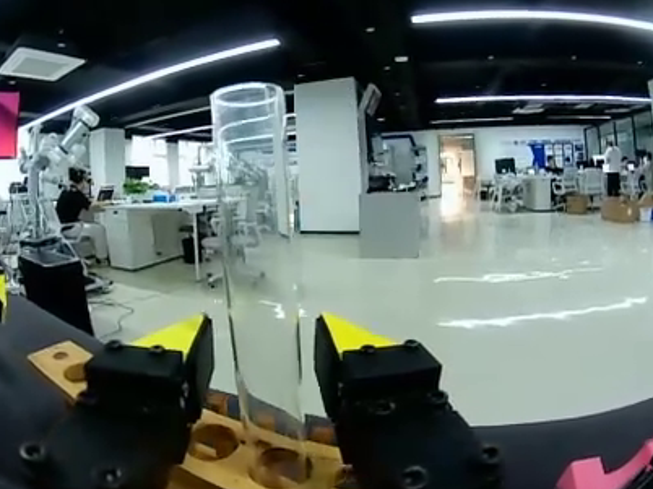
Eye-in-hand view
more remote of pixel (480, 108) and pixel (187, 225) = Pixel (480, 108).
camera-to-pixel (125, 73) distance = 3.54 meters.
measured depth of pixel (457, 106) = 5.15 meters.
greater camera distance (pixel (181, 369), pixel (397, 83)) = Pixel (397, 83).
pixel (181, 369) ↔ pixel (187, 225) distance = 4.03 meters.
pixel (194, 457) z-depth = 0.11 meters.
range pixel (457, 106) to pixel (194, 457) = 6.00 meters.
